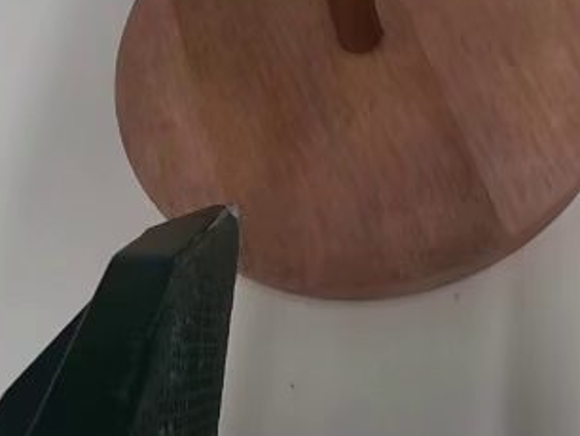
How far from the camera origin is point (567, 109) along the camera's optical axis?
0.172 metres

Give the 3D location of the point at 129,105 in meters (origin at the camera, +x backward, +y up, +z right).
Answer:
(-0.206, 0.031, -0.043)

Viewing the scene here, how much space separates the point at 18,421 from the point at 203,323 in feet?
0.084

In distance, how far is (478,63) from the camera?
0.598ft

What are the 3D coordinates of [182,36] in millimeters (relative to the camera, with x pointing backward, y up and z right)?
(-209, 50, -29)

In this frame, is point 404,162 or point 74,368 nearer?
point 74,368

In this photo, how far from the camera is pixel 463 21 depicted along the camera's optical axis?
0.615ft

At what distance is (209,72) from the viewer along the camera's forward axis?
202 millimetres

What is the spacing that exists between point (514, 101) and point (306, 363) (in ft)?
0.262

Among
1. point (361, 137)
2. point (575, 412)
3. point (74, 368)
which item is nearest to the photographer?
point (74, 368)

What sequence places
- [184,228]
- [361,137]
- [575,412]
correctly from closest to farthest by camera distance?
[184,228]
[575,412]
[361,137]

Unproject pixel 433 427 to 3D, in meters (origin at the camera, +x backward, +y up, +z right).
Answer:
(-0.165, -0.046, 0.031)

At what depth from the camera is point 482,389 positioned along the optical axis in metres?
0.165

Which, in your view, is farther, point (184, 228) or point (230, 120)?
point (230, 120)

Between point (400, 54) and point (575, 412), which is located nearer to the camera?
point (575, 412)

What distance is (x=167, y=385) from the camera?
0.074m

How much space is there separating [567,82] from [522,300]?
54 millimetres

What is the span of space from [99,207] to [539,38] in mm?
124

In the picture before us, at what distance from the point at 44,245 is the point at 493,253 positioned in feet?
0.390

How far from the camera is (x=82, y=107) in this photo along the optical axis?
0.222 meters

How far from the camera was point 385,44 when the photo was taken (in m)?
0.191

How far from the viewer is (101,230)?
0.206m
